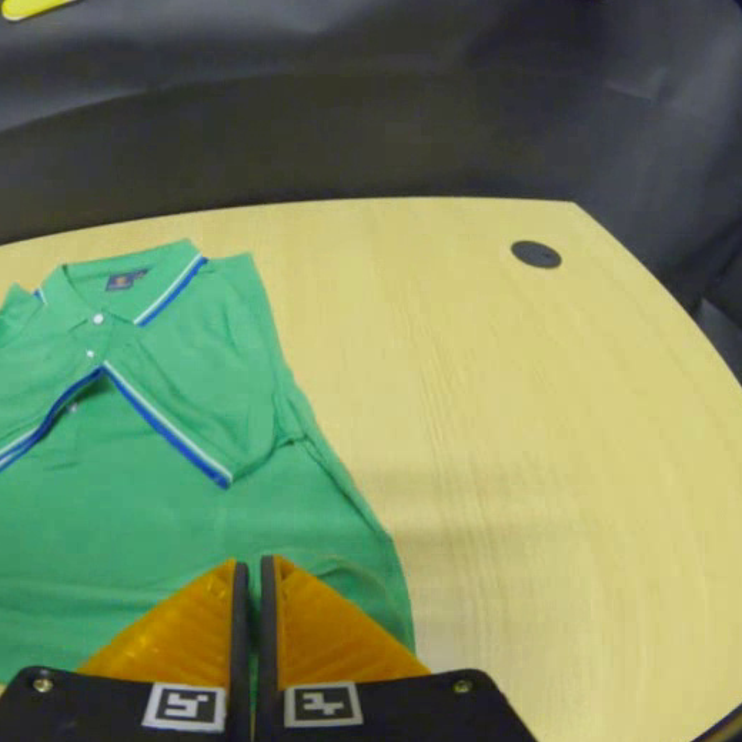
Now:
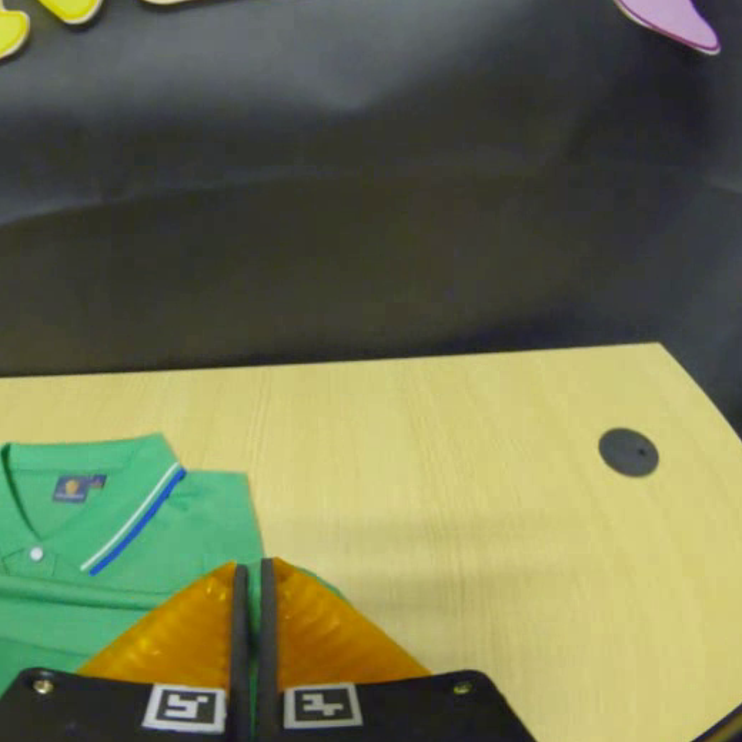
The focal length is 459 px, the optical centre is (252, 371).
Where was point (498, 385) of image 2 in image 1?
[432, 216]
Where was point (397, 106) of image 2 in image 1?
[345, 30]
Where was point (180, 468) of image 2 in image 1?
[203, 257]
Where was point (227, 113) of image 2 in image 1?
[233, 35]
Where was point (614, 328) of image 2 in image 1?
[531, 187]
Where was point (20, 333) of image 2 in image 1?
[70, 194]
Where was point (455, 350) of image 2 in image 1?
[400, 197]
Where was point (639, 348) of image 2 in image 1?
[557, 205]
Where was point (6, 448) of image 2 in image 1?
[64, 266]
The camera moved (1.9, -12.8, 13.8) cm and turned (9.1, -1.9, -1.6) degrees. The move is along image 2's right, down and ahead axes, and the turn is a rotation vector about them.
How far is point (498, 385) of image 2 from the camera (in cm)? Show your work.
In image 1: (432, 216)
Lens distortion: too large to triangulate
Depth ≈ 33.6 cm
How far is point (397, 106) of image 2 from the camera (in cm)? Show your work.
In image 1: (345, 30)
Lens distortion: too large to triangulate
Depth ≈ 24.2 cm
